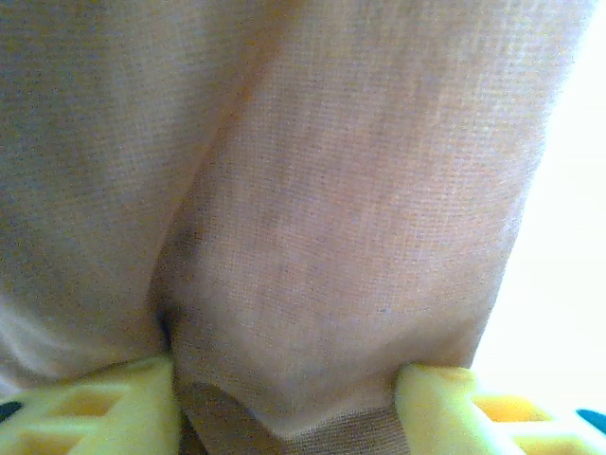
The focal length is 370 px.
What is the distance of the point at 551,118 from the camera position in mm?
58

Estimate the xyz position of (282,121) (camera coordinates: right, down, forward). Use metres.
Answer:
(-0.002, -0.017, 0.058)

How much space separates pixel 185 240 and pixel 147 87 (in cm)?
2.7

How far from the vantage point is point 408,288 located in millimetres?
68

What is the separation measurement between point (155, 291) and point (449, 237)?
0.06 m

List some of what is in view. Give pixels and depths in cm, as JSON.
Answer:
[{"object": "pants", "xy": [331, 190], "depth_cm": 6.0}]

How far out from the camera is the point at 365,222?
2.44 inches

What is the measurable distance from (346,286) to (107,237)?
0.143 feet

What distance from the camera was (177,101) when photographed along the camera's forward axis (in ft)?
0.19

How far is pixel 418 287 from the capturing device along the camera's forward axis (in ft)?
0.22

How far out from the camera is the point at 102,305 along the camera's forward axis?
2.87 inches

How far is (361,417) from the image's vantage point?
89 mm

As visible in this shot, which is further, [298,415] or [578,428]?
[298,415]

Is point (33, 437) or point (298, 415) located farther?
point (298, 415)

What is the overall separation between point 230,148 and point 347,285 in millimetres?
32

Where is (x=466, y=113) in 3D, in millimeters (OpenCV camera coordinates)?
(25, -18, 55)

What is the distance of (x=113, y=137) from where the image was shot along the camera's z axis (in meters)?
0.06
